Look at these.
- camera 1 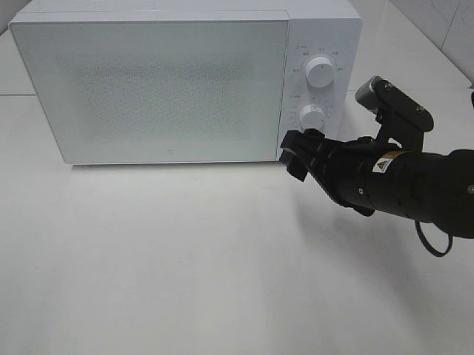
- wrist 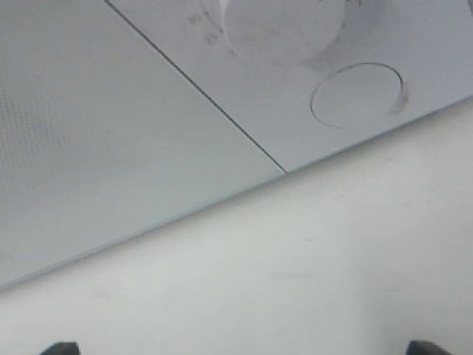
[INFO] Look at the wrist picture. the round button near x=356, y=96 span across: 3.5cm.
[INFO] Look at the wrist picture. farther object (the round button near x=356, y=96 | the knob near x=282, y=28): The round button.
